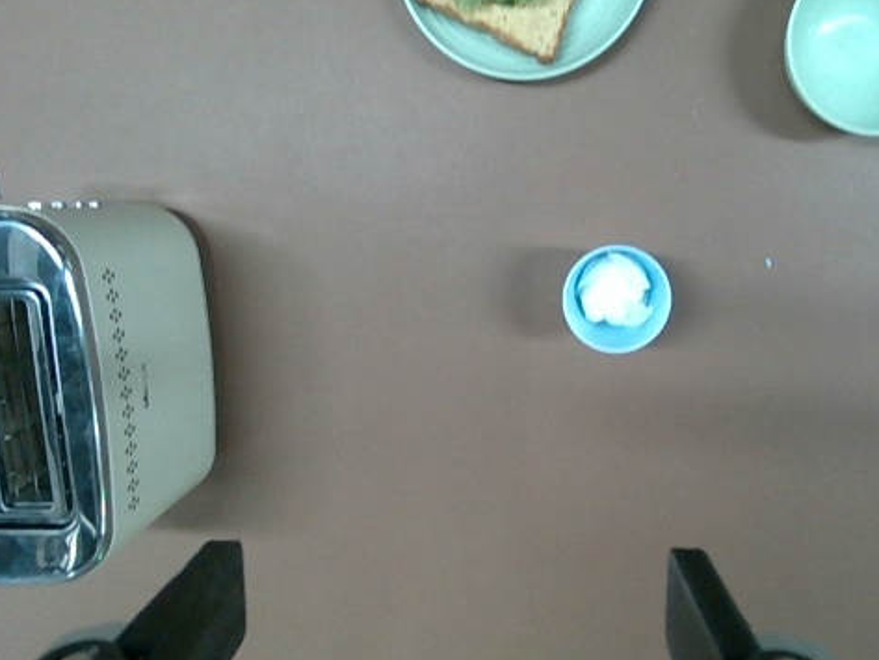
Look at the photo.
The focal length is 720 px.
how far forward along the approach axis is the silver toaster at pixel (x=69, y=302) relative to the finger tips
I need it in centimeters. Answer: 28.8 cm from the fingertips.
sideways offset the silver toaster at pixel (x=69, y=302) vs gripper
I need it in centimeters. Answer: 26.1 cm to the left.
